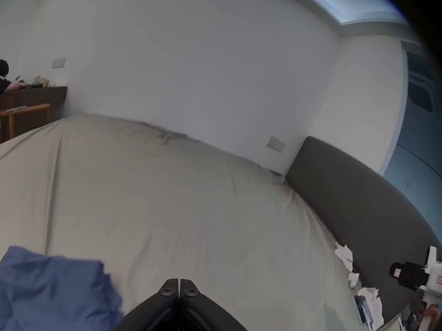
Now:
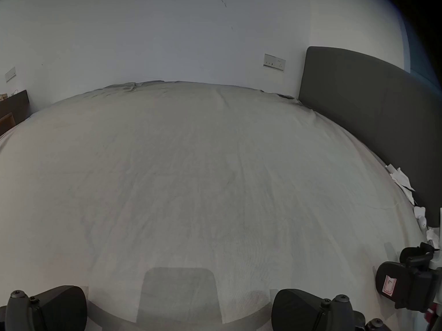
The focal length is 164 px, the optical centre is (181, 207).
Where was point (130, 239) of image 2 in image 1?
[203, 260]
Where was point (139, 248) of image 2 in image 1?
[207, 264]
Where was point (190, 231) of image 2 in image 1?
[221, 261]
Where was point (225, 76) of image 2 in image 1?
[234, 146]
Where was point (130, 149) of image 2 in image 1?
[191, 217]
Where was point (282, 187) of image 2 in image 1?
[252, 251]
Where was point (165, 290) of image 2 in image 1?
[216, 277]
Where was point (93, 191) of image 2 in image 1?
[182, 237]
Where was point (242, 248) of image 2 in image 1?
[236, 269]
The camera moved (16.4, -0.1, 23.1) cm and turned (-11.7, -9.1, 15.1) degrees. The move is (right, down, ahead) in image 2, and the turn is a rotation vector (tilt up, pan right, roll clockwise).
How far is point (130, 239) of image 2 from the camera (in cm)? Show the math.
Same point in image 1: (203, 260)
Lens distortion: small
Corrected for the turn = (203, 260) rotated by (11.7, 9.1, -15.1) degrees = (238, 216)
Disparity in x = 238 - 130 = 108 px
Pixels from centre = 238 - 181 = 57 px
Depth = (focal length * move right - pixels from centre * move ahead) / disparity = (164 * 16.4 - 57 * 23.1) / 108 = (2689.6 - 1316.7) / 108 = 1372.9 / 108 = 12.7 cm
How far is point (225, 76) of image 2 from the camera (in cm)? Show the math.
Same point in image 1: (234, 146)
Lens distortion: too large to triangulate
Depth ~ 86.1 cm
